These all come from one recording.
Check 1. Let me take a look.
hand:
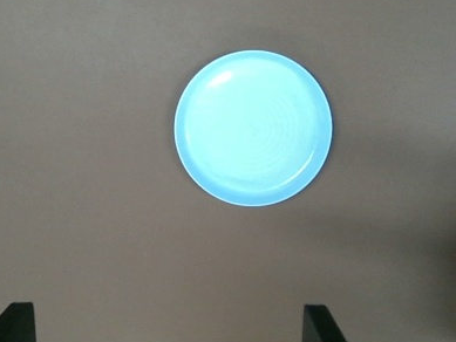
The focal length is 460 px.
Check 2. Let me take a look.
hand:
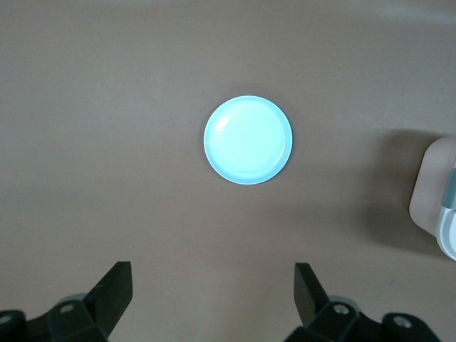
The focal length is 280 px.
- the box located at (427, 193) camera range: 0.520 metres.
